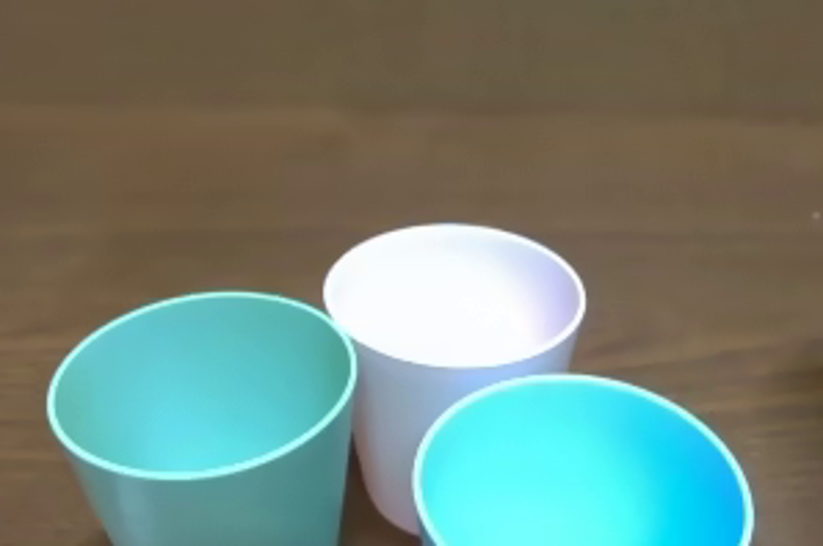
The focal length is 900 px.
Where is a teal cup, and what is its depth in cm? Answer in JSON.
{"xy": [200, 392], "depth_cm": 27.5}
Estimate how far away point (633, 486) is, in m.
0.240
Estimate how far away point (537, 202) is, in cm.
49.2
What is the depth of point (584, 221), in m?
0.476
